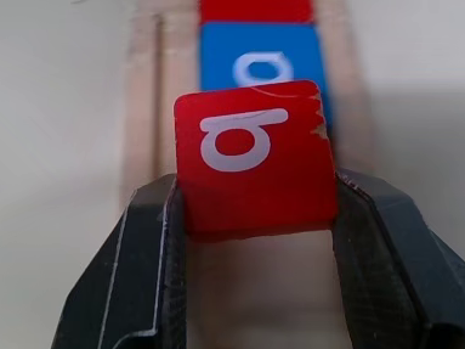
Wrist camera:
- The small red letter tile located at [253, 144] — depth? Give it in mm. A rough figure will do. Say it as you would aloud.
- ninety-eight millimetres
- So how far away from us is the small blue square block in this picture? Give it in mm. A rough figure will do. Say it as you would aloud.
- one hundred twenty-four millimetres
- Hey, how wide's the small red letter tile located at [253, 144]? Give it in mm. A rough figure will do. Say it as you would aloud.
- thirty-one millimetres
